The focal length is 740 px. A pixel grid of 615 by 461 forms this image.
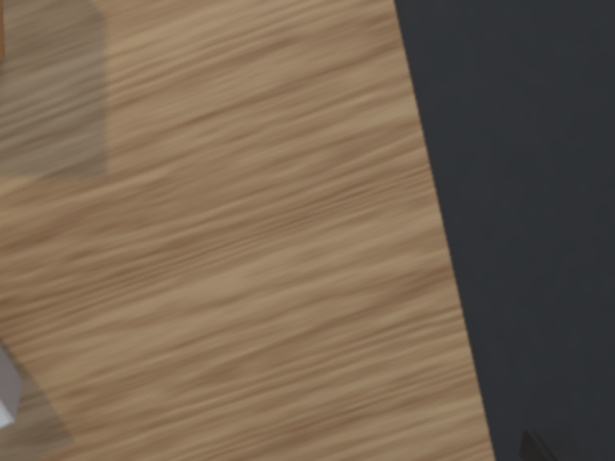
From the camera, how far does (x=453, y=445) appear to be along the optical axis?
0.232 meters

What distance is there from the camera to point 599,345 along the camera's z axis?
0.768 ft

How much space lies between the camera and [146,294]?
0.631 ft

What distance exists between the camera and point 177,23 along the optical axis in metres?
0.173

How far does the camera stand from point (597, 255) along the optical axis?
0.734 feet

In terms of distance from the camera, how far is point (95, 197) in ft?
0.593

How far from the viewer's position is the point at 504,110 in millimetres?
203

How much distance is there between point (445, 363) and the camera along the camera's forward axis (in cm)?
22.2

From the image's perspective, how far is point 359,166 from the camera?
0.196m
